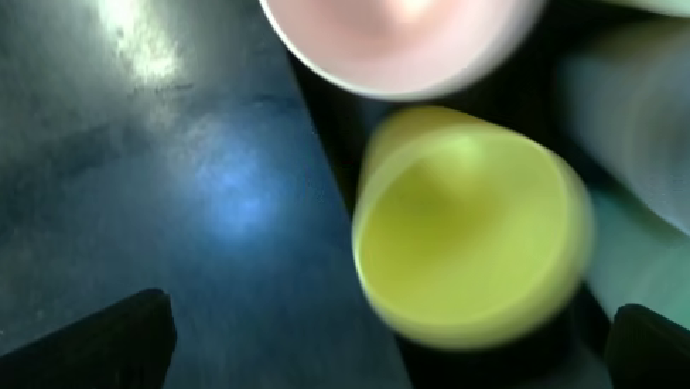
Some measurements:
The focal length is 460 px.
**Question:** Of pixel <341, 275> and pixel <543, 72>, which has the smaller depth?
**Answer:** Pixel <543, 72>

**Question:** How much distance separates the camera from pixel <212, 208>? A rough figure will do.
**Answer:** 25 cm

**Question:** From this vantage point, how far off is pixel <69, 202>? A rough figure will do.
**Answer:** 24 cm

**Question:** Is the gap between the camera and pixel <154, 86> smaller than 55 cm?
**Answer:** Yes

